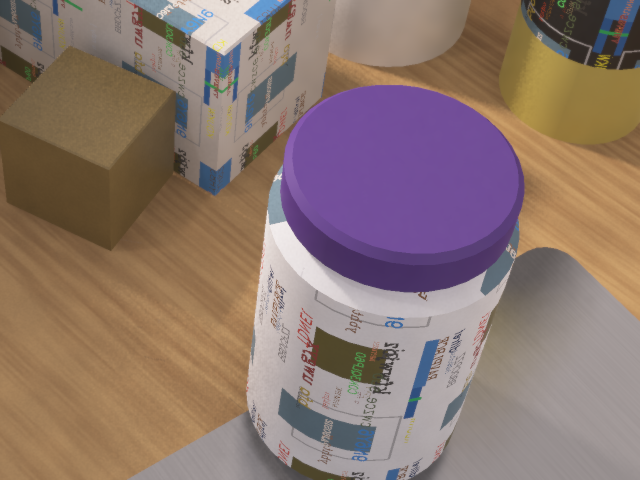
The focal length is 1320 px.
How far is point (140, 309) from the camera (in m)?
0.441
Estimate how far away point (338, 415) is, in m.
0.370
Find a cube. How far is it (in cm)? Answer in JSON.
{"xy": [88, 146], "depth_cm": 42.8}
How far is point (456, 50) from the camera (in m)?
0.541
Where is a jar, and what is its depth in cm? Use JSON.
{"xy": [379, 280], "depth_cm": 32.5}
